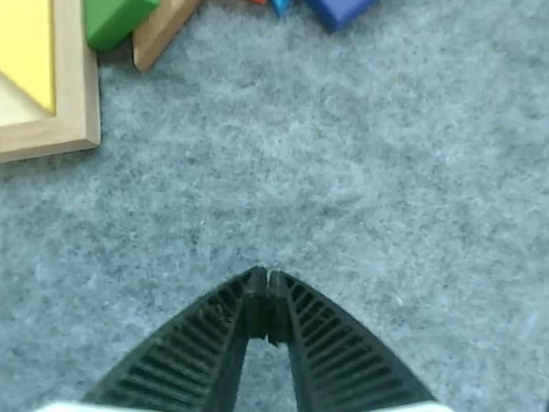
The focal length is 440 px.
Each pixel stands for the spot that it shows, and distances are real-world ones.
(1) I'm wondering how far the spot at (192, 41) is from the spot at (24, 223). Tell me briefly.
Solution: Around 8.5cm, point to point.
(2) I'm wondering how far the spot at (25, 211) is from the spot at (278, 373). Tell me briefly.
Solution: Around 10.1cm, point to point.
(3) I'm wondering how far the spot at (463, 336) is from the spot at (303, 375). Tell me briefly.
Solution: Around 6.5cm, point to point.
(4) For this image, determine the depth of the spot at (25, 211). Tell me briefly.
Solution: The spot at (25, 211) sits about 15.6cm away.
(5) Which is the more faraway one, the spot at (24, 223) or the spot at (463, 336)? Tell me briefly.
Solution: The spot at (24, 223) lies farther out.
